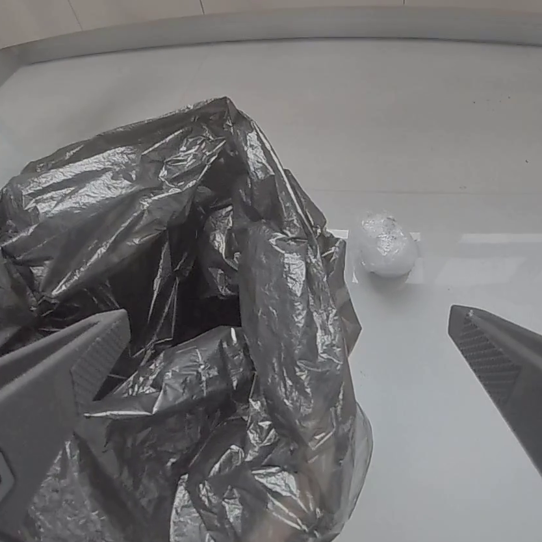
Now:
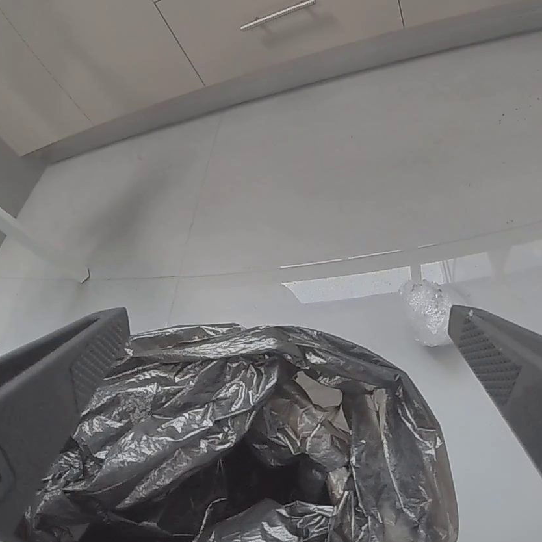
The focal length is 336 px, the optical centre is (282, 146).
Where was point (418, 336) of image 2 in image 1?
[366, 261]
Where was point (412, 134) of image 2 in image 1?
[389, 98]
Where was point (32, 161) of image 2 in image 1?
[8, 57]
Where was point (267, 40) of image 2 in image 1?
out of view
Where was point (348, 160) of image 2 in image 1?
[325, 108]
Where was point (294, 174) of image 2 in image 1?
[271, 109]
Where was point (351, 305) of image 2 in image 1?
hidden
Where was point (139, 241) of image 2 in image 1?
hidden
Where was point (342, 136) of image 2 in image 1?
[323, 87]
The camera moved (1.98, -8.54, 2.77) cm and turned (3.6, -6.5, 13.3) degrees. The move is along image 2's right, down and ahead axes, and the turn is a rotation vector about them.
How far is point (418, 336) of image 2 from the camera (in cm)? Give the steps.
Same point in image 1: (366, 261)
Lens distortion: too large to triangulate
Depth by eye ~ 32.6 cm
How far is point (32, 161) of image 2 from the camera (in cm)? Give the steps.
Same point in image 1: (8, 57)
Lens distortion: too large to triangulate
Depth by eye ~ 104.4 cm
